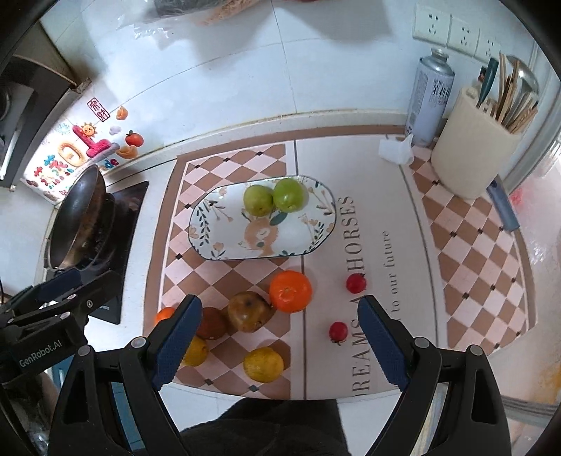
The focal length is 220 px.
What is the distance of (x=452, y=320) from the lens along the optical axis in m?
0.26

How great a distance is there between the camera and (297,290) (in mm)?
299

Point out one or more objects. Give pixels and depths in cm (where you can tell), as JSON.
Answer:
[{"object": "brownish pear", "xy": [250, 312], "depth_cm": 28.5}, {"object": "spray can", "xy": [430, 98], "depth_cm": 28.2}, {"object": "dark round fruit", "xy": [212, 322], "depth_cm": 30.5}, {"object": "cream utensil holder", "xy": [469, 154]}, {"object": "oval flower-patterned plate", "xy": [196, 228], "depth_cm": 40.5}, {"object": "dark sleeve", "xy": [259, 427]}]

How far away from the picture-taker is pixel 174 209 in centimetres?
46.5

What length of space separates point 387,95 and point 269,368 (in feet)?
1.92

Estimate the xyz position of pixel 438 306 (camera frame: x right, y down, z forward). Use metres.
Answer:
(0.269, 0.115, 0.280)

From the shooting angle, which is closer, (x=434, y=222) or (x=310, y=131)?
(x=434, y=222)

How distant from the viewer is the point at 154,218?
473 mm

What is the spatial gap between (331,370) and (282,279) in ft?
0.54

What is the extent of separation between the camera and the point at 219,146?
0.52 metres

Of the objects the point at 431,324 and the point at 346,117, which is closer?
the point at 431,324

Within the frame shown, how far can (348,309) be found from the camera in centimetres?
31.6

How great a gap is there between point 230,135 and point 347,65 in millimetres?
327

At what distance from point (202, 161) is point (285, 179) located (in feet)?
0.89

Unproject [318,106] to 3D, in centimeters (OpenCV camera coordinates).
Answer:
(9.2, -30.4, 42.9)

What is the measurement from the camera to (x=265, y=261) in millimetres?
373

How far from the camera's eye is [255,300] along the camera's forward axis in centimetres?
29.6
